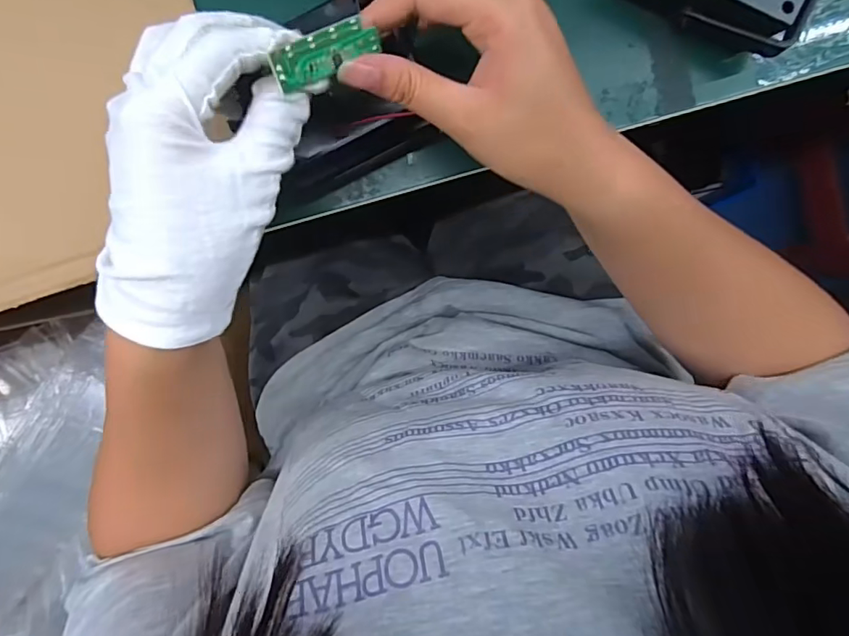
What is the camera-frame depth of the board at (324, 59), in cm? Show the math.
Opposite edges: (277, 82), (377, 29)
Real size across the line of sight ~ 4.5 cm
Apparent size = sqrt((377 - 277)**2 + (82 - 29)**2) = 113 px
Focal length ~ 510 px
Distance = focal length * real size / apparent size = 510 * 4.5 / 113 = 20.3 cm
